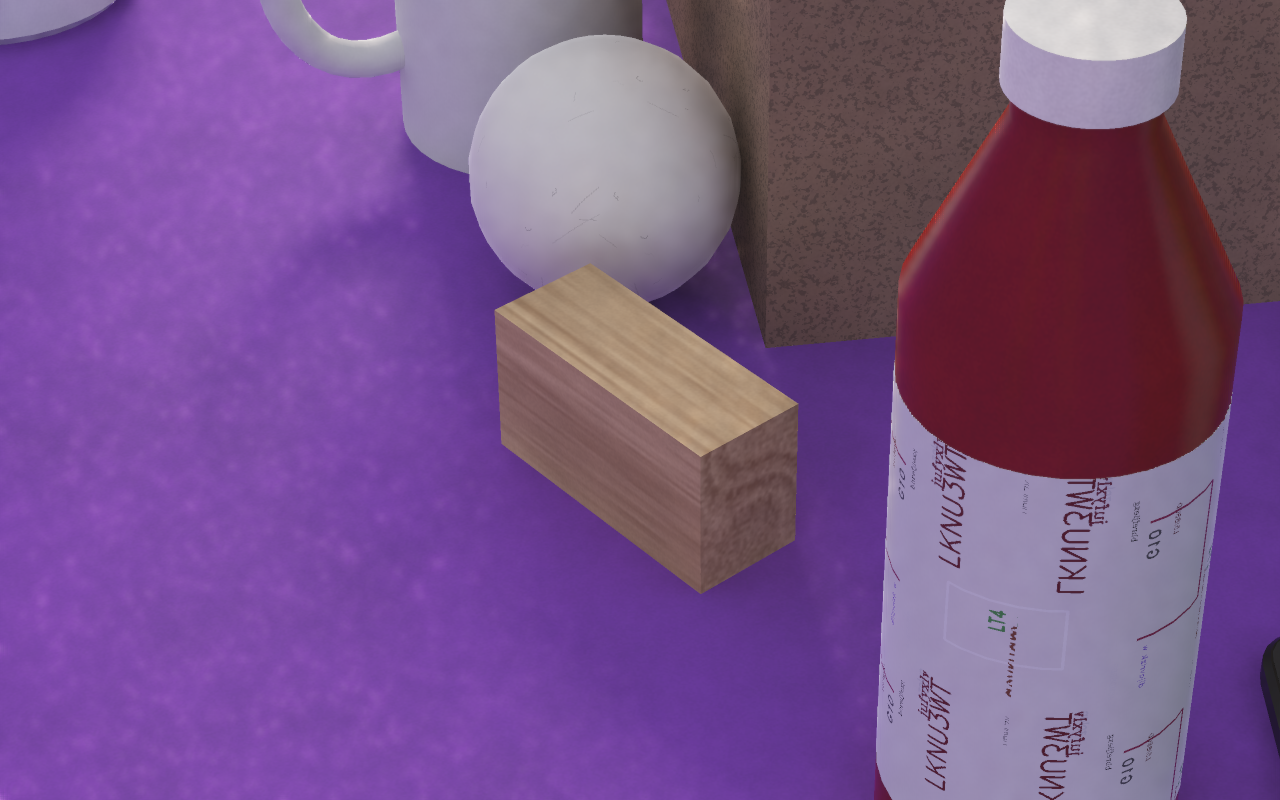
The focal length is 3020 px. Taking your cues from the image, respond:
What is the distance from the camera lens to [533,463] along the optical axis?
69.9 cm

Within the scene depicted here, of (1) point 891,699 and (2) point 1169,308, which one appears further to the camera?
(1) point 891,699

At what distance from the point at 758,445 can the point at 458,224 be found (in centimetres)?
15.7

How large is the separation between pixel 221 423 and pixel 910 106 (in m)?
0.179

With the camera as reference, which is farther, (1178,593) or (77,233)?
(77,233)

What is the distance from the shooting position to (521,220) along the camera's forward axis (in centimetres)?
71.4

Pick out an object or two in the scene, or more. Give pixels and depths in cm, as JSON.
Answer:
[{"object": "bottle", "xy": [1057, 433], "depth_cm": 51.3}]

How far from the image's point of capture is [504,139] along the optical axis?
0.715 meters

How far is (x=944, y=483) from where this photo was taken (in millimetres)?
532

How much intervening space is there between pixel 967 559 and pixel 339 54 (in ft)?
1.025

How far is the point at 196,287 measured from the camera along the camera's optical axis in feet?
2.491

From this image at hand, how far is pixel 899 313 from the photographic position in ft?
1.746

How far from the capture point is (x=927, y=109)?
700mm

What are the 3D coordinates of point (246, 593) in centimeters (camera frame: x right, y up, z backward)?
(-8.7, -4.3, -66.6)

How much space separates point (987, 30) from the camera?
0.689 m

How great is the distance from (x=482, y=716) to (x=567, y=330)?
9.4 cm

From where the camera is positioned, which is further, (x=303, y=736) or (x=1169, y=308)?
(x=303, y=736)

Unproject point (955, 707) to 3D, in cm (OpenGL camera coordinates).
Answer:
(5.9, -5.7, -56.0)
